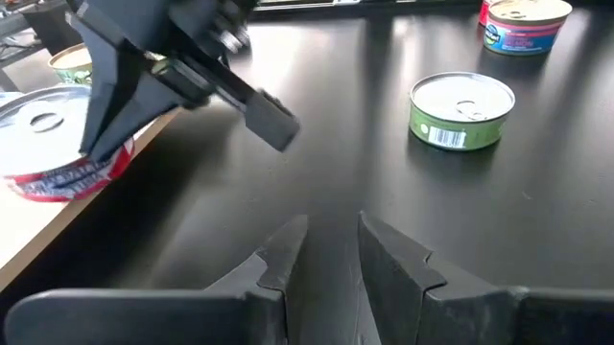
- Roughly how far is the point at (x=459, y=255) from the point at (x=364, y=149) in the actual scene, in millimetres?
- roughly 129 millimetres
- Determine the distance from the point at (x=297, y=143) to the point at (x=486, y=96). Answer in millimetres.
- roughly 183 millimetres
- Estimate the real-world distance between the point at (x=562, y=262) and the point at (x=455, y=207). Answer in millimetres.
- roughly 70 millimetres
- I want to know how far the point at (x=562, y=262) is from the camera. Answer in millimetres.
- roughly 190 millimetres
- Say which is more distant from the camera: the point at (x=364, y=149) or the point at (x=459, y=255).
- the point at (x=364, y=149)
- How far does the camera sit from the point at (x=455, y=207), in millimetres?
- roughly 231 millimetres
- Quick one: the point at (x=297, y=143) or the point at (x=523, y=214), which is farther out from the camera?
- the point at (x=297, y=143)
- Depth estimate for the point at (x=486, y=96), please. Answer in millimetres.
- roughly 284 millimetres
